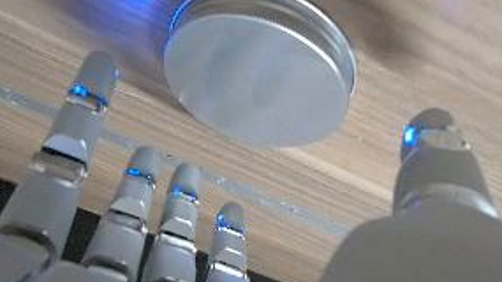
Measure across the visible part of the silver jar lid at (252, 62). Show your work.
Actual size ≈ 7.6 cm
Edges: (167, 41), (353, 87)
Size in pixels = √((353 - 167)² + (87 - 41)²) = 192 px
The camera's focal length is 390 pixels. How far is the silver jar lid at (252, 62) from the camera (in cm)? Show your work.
Depth = focal length · actual size / size in pixels = 390 · 7.6 / 192 = 15.4 cm
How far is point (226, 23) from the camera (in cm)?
14.1
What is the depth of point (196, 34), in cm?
14.9
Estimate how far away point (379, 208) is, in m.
0.269
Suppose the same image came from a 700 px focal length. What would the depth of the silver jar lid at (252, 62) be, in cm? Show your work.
Depth = focal length · actual size / size in pixels = 700 · 7.6 / 192 = 27.7 cm
